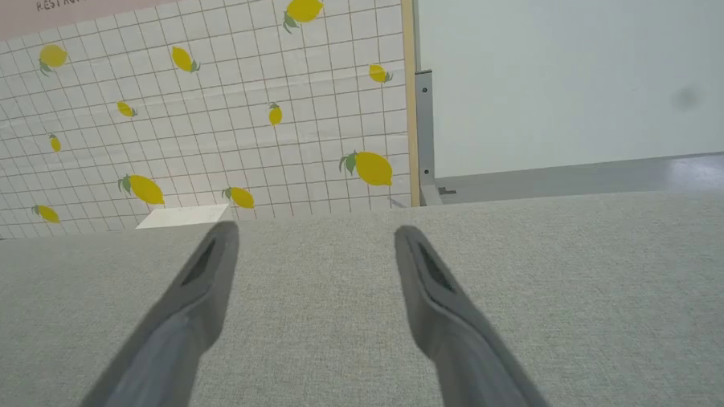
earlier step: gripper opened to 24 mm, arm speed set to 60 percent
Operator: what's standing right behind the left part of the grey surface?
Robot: a grid panel with lemons on it
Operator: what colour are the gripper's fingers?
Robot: grey
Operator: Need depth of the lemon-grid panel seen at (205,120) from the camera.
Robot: 88.1 centimeters
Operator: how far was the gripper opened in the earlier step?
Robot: it was opened to 24 mm.
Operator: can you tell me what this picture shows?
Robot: two gripper fingers reach over an empty-looking speckled grey surface, with a lemon-patterned grid panel and a plain pale panel behind it.
